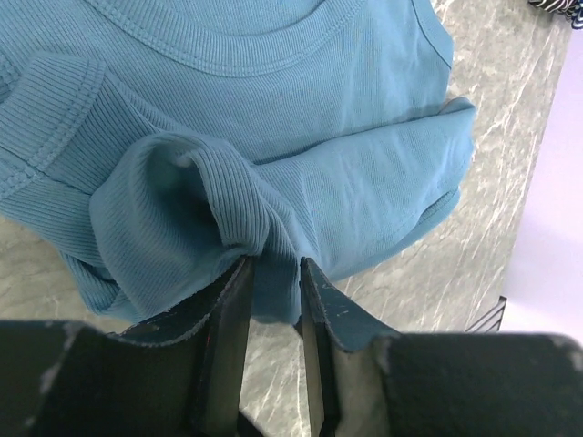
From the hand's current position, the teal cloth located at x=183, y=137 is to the left.
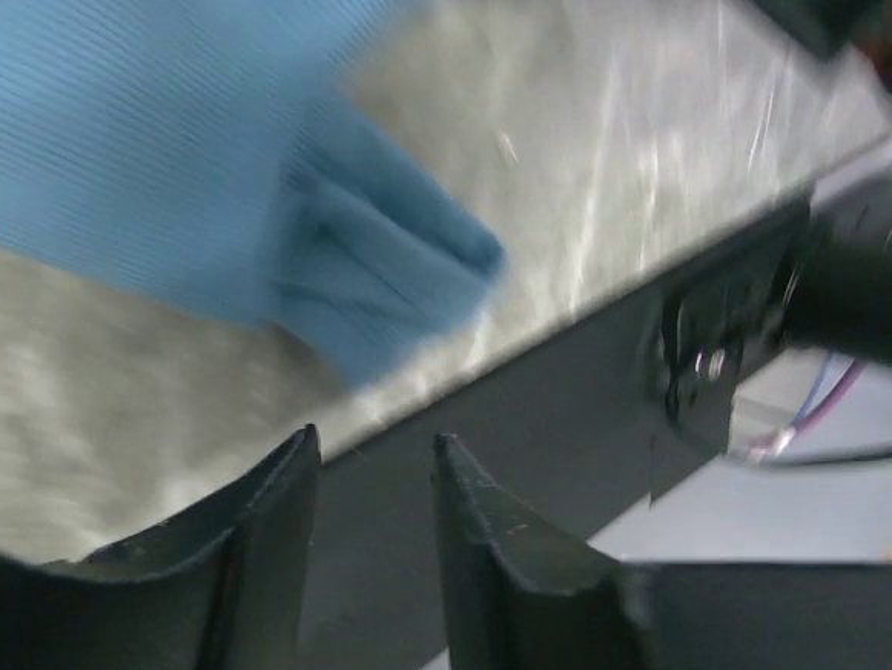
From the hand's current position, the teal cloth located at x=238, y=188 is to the left.
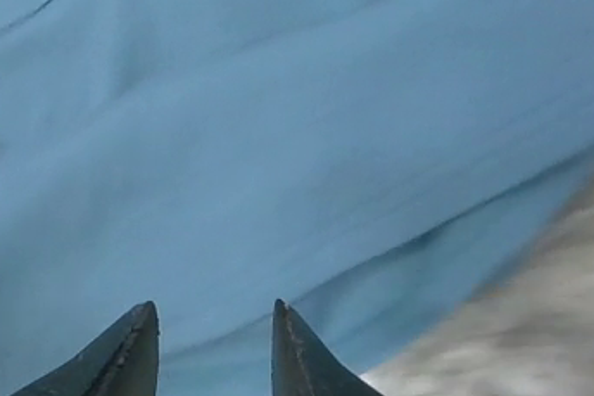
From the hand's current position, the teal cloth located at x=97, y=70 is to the left.
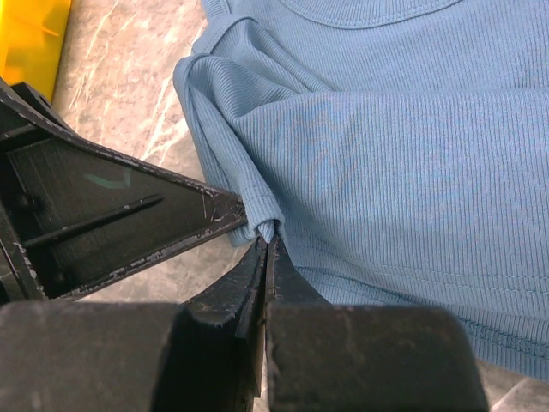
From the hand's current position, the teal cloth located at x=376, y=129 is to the right.
